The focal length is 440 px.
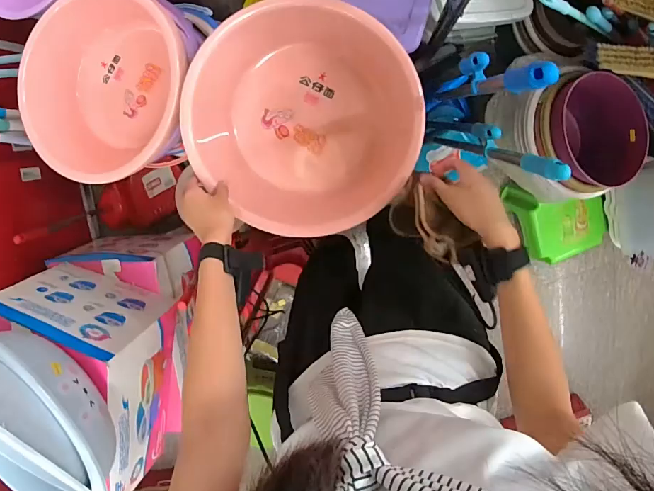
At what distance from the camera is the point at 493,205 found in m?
0.462

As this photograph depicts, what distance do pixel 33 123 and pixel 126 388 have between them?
516 mm

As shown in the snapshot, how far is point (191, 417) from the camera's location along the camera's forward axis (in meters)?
0.346

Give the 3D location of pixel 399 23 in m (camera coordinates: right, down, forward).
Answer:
(0.135, -0.370, 0.661)

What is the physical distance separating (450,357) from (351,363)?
0.121 meters

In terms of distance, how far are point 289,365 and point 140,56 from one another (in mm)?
611

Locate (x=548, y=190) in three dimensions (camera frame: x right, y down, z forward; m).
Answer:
(0.481, -0.112, 0.841)

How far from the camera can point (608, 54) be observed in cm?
54.9

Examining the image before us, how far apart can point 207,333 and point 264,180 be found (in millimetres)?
362

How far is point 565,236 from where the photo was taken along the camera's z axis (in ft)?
3.683

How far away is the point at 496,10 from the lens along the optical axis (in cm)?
81.8

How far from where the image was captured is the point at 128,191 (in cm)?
134.2

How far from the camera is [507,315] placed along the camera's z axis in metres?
0.432

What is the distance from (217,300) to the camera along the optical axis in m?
0.457

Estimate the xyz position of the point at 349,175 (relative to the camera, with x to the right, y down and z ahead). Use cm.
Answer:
(3.9, -11.6, 72.1)

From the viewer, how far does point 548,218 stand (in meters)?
1.082
